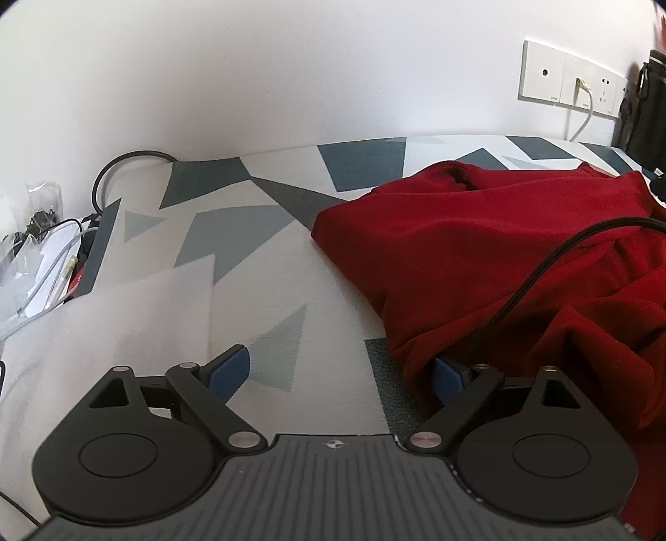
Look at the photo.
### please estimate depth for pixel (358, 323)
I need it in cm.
17.3 cm

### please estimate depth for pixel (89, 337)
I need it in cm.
18.0 cm

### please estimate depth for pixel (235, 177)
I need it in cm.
30.0 cm

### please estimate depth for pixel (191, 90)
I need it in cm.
26.7 cm

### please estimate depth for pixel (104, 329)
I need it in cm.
18.4 cm

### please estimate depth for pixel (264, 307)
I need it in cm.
18.5 cm

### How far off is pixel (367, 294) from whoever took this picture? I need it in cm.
17.3 cm

